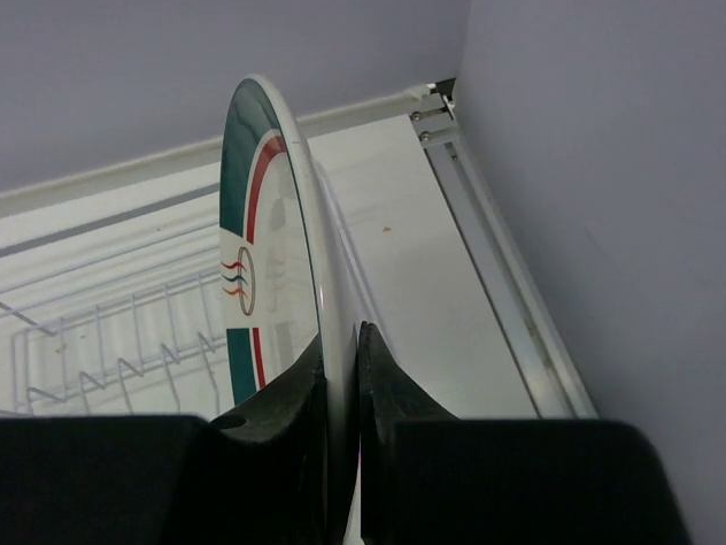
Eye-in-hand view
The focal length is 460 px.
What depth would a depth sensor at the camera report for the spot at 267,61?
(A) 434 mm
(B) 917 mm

A

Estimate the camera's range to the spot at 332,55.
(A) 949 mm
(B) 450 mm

B

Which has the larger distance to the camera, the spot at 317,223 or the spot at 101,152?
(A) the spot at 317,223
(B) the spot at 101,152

B

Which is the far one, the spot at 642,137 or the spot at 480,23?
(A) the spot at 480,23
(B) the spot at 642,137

A

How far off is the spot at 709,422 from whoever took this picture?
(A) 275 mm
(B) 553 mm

A

